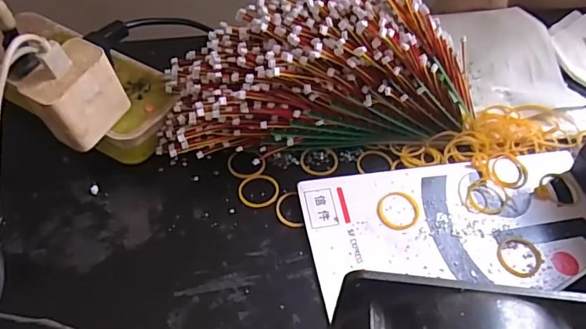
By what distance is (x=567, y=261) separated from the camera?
337 mm

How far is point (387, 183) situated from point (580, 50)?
0.962ft

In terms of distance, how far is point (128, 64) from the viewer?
0.392 meters

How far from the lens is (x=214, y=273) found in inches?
12.39

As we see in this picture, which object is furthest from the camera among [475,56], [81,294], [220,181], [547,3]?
[547,3]

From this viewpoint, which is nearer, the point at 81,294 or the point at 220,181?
the point at 81,294

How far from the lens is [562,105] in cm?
42.6

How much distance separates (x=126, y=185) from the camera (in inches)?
14.02

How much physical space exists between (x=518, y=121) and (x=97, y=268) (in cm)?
36.2

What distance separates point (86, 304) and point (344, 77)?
0.225 meters

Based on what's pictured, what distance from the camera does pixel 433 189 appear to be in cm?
36.2

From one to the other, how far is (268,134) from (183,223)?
0.305 feet

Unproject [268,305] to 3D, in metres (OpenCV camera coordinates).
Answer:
(-0.016, 0.091, 0.303)

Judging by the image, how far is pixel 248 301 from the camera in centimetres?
30.4

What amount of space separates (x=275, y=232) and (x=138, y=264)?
3.73 inches

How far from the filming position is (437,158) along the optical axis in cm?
38.6

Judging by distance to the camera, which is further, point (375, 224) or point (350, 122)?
point (350, 122)

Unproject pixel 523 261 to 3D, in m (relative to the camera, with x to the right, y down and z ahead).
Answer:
(0.166, 0.070, 0.333)

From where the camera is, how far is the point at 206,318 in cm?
29.5

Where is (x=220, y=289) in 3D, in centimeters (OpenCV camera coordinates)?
(-4.8, 8.2, 30.8)

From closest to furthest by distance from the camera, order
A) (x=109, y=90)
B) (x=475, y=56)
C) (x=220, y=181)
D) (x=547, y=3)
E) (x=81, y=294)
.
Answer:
(x=81, y=294), (x=109, y=90), (x=220, y=181), (x=475, y=56), (x=547, y=3)

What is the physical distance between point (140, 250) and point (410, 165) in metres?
0.217

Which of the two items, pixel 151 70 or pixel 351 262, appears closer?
pixel 351 262
